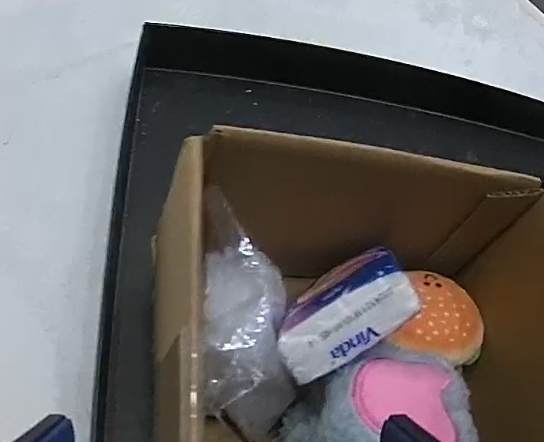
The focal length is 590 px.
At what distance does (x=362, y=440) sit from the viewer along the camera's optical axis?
0.589 feet

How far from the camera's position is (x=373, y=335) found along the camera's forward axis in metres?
0.20

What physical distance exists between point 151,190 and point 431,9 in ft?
1.07

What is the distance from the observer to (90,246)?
0.927 ft

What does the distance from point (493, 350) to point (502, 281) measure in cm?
3.3

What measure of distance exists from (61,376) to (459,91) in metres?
0.31

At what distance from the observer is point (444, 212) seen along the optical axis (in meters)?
0.25

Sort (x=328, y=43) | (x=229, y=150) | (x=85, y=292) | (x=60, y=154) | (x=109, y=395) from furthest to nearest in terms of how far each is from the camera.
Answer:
(x=328, y=43), (x=60, y=154), (x=85, y=292), (x=109, y=395), (x=229, y=150)

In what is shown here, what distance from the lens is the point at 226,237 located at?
21.8cm

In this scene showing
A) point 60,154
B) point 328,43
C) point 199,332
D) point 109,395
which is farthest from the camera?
point 328,43

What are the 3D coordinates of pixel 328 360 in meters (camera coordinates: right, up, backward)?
(0.020, -0.048, -0.201)

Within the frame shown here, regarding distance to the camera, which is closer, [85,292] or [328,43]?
[85,292]

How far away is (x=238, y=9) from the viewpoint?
1.381 feet

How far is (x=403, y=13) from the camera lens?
47.2 centimetres

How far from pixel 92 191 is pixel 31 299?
69 millimetres

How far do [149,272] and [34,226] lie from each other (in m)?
0.07

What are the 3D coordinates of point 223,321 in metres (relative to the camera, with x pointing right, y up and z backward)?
(-0.017, -0.036, -0.208)

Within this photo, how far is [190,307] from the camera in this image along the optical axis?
0.552 feet

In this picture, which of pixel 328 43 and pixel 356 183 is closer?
pixel 356 183

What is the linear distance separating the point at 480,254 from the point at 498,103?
0.533 feet

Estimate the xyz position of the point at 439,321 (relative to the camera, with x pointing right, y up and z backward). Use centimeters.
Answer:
(7.6, -4.4, -25.5)

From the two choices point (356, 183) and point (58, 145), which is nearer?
point (356, 183)

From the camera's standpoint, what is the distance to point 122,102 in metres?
0.34
